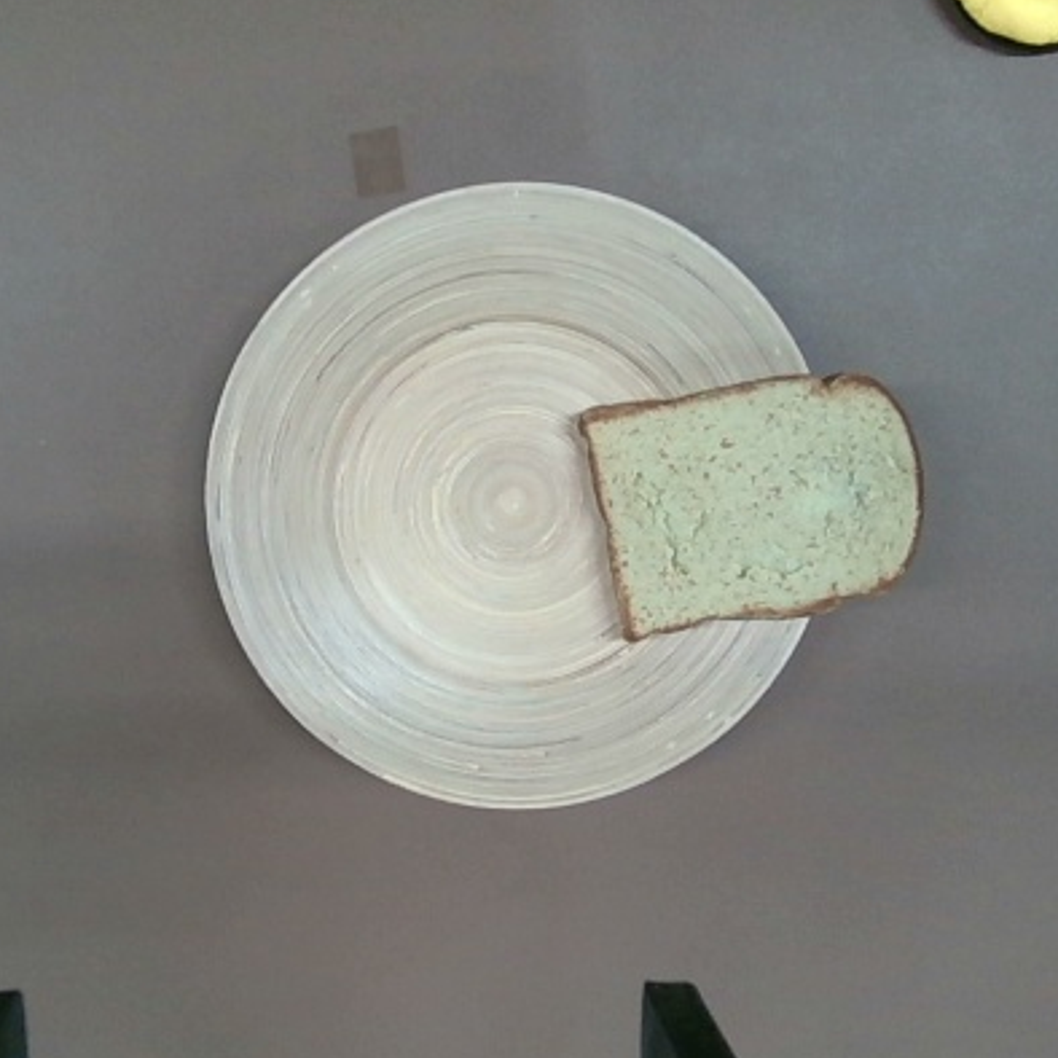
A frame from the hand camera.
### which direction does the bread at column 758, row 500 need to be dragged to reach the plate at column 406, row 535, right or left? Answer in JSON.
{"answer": "left"}

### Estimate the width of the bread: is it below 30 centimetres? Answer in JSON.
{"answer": true}

